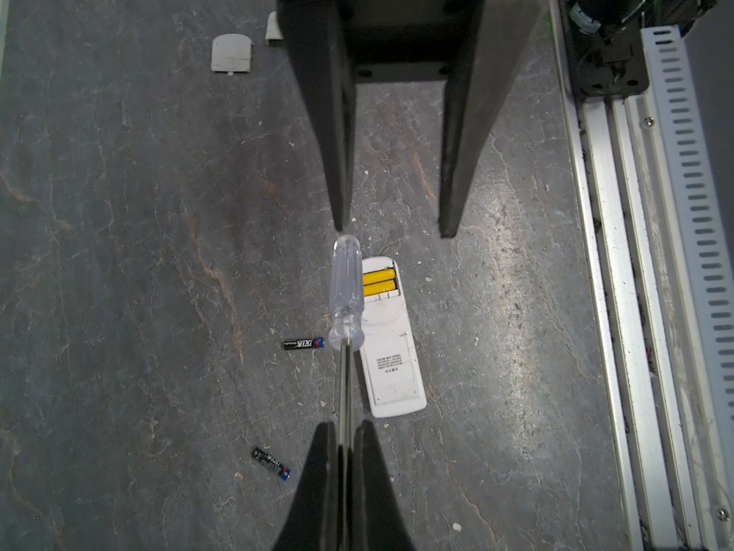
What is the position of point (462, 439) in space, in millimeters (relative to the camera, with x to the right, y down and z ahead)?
(93, 152, 319)

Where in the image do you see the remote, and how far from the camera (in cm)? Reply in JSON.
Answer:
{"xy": [391, 372], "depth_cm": 31.0}

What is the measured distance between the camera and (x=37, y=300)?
13.36 inches

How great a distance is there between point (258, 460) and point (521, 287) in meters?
0.316

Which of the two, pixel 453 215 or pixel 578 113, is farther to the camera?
pixel 578 113

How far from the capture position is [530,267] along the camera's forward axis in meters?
0.334

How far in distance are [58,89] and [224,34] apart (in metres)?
0.232

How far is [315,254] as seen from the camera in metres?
0.340

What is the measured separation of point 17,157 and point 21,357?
23.7 centimetres

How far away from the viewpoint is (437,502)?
1.030 feet

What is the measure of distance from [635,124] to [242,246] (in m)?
0.441

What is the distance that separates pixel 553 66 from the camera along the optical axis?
35.7 cm

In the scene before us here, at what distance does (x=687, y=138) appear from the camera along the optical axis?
1.122ft

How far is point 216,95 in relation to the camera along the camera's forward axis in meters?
0.361

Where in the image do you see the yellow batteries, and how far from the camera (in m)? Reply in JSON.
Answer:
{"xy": [379, 278], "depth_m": 0.321}

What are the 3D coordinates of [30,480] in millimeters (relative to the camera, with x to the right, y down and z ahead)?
(-374, 213, 320)

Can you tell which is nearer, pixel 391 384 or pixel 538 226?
pixel 391 384

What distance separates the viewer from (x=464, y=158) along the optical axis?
4.70 inches

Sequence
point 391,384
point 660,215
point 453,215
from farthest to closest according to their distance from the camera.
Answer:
point 660,215 > point 391,384 > point 453,215

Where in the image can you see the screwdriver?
(345, 290)
